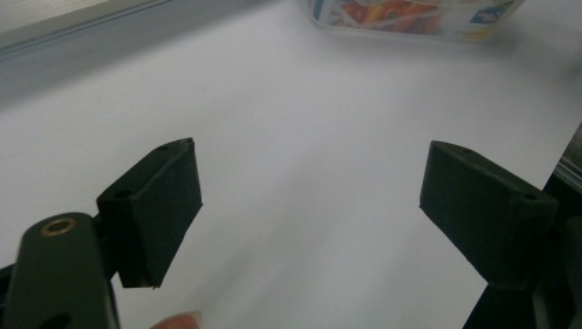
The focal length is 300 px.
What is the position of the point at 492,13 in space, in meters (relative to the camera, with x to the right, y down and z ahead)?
(0.182, -0.138, 0.268)

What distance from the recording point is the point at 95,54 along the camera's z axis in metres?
0.21

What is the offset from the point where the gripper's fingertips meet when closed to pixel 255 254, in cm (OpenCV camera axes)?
(-2.3, 5.2, 4.9)

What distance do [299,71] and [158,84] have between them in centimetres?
10.4

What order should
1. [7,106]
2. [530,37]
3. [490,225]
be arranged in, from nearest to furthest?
1. [490,225]
2. [7,106]
3. [530,37]

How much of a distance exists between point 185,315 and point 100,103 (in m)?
0.14

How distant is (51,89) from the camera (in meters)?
0.18

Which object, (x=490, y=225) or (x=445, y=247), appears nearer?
(x=490, y=225)

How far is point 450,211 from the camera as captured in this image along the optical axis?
0.307 ft

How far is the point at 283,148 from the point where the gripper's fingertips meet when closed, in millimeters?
87

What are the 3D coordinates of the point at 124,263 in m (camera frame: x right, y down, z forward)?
(-0.042, 0.025, 0.075)

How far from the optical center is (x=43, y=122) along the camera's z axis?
17.3 cm

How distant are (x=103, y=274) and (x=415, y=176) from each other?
189mm

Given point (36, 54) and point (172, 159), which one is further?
point (36, 54)

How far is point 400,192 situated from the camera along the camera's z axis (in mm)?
193

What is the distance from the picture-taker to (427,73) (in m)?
0.26

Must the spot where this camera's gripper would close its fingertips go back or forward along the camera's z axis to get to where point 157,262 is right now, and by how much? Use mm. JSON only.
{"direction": "back", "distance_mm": 29}

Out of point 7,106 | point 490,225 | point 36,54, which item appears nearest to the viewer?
point 490,225

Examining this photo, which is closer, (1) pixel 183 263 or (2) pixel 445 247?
(1) pixel 183 263

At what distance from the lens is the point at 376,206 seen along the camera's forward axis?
184 millimetres

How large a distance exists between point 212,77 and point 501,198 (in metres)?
0.19

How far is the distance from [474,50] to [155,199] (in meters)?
0.34

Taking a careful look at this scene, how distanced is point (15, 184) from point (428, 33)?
13.16 inches

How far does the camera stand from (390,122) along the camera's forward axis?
224mm

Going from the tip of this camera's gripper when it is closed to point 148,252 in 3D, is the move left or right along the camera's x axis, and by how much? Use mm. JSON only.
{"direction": "left", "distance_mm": 40}

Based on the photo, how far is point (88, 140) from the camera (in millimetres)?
172

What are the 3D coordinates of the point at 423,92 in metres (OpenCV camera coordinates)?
(0.111, -0.061, 0.249)
